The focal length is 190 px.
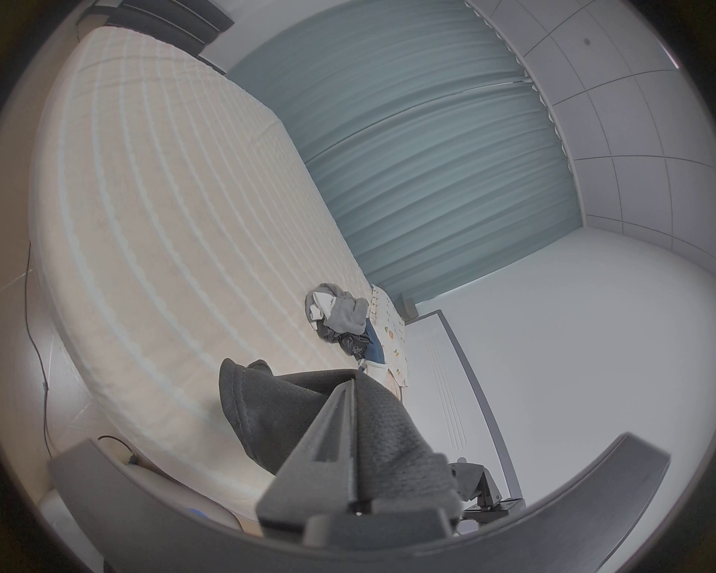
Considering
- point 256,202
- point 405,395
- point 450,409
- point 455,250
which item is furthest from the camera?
point 455,250

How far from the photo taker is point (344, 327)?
602mm

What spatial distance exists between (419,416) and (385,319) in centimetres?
56.9

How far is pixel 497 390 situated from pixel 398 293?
51.09 inches

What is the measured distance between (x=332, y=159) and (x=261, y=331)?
1657mm

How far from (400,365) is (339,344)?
0.56 metres

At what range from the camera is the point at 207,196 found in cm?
36.1

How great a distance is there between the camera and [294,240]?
27.22 inches

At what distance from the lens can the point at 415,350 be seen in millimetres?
1294

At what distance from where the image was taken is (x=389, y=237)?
1.72m

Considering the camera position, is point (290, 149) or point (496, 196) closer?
point (290, 149)

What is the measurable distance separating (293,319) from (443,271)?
1645 mm

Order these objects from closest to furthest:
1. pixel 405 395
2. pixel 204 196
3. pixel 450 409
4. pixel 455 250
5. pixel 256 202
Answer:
pixel 204 196, pixel 256 202, pixel 450 409, pixel 405 395, pixel 455 250

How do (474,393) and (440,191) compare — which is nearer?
(474,393)

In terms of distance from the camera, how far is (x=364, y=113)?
4.361 ft

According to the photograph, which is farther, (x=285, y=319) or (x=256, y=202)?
(x=256, y=202)

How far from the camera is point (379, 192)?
1.58m

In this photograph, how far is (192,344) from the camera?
238 millimetres

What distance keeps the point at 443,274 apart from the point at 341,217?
3.673ft

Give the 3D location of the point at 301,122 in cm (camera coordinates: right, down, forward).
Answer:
(-51.5, -149.9, 140.3)

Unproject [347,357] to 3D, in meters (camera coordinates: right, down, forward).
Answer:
(-0.038, 0.272, 0.707)

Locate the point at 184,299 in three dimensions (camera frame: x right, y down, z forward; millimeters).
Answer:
(-286, 23, 253)

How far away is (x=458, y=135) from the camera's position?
1.30 m
